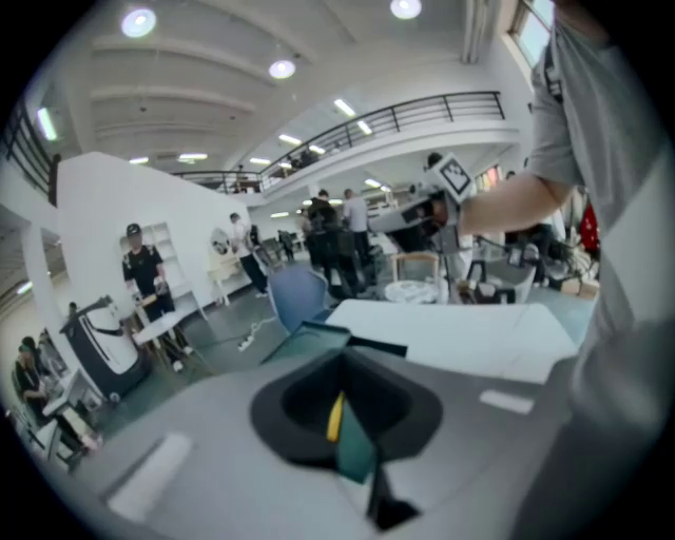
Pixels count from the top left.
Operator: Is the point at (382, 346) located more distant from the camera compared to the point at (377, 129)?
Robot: no
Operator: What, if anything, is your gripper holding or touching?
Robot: Nothing that can be clearly seen
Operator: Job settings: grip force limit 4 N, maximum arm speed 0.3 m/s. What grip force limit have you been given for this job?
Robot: 4 N
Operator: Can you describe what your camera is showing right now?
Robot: A fisheye view of a large, bright indoor workspace with white walls, a railed upper level, tables, chairs and several people, with an arm in a grey sleeve close by on the right.
